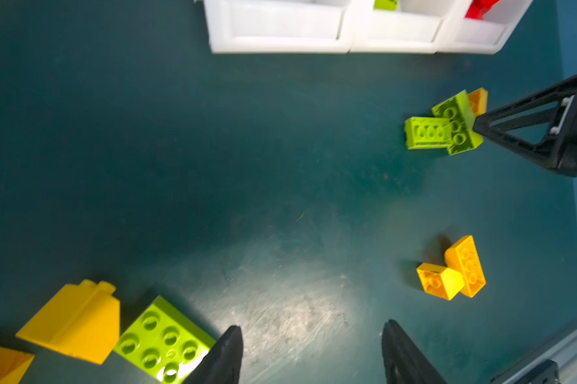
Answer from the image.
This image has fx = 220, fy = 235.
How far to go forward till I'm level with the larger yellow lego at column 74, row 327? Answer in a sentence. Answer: Along the tool axis, the larger yellow lego at column 74, row 327 sits beyond the tool tip by 1.3 centimeters.
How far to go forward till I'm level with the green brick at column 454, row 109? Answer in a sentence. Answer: Along the tool axis, the green brick at column 454, row 109 sits beyond the tool tip by 21.1 centimeters.
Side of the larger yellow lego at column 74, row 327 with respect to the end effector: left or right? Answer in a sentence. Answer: To line up with the larger yellow lego at column 74, row 327, the gripper must shift left.
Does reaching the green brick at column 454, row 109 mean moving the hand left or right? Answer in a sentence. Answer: Measured against the claw, the green brick at column 454, row 109 lies right.
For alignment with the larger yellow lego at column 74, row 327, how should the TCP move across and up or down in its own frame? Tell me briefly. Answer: Go 12.7 centimeters left and 2.4 centimeters down.
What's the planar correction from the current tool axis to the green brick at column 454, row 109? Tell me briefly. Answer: Move 16.9 centimeters right and 5.6 centimeters up.
